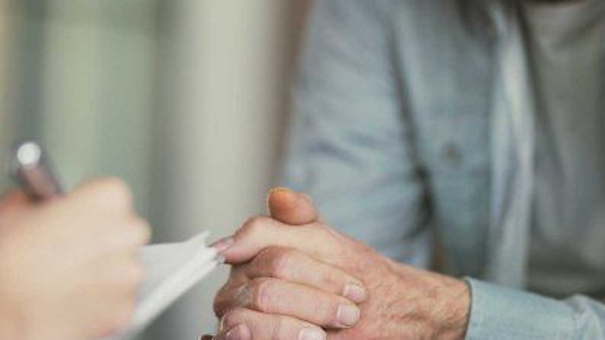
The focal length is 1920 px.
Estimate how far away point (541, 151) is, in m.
2.44
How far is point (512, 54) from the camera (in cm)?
242.2
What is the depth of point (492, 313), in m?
1.96
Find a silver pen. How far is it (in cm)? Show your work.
Location: (34, 171)
Endpoints: (19, 144), (48, 197)
Size in the image = √((48 - 19)² + (197 - 144)²) = 60 px
Actual size ≈ 4.5 cm
Distance from the camera = focal length · actual size / size in the image = 1920 · 4.5 / 60 = 144.0 cm
